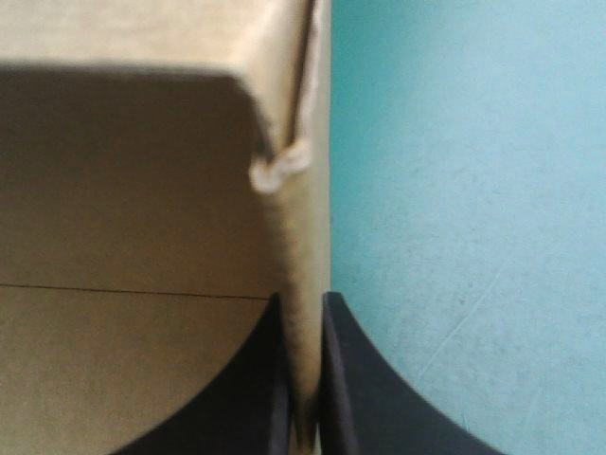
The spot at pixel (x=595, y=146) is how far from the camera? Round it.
25cm
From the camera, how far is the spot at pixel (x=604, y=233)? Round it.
23cm
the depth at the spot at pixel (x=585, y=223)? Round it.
23cm
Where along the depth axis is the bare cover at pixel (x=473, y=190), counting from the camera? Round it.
25cm
